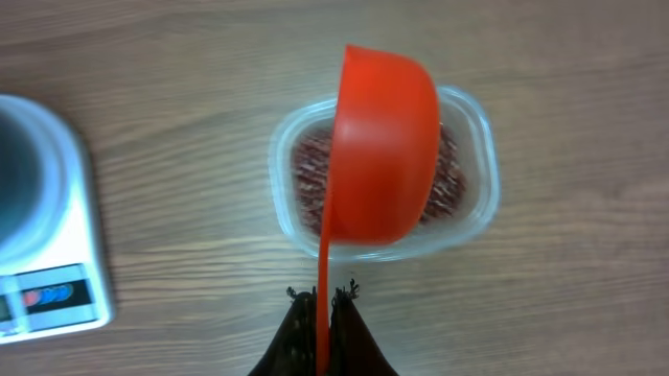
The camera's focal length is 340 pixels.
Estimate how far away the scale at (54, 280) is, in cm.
30.7
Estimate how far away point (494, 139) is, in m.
0.31
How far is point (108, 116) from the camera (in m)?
0.32
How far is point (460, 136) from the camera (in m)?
0.26
